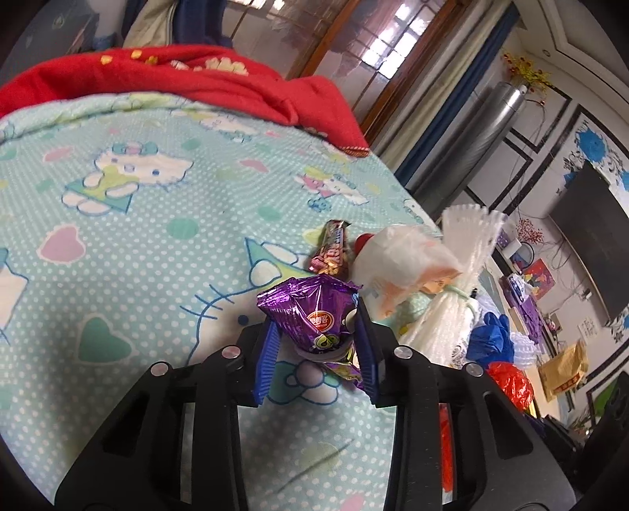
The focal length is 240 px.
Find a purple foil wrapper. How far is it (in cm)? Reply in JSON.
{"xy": [311, 309], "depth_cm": 11.0}
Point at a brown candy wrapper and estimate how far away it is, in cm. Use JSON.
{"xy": [330, 260], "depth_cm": 18.9}
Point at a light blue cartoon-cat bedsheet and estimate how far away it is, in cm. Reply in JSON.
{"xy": [149, 215], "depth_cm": 14.1}
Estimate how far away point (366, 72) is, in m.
1.538
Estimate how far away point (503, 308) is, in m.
0.795
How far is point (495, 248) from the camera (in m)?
1.607
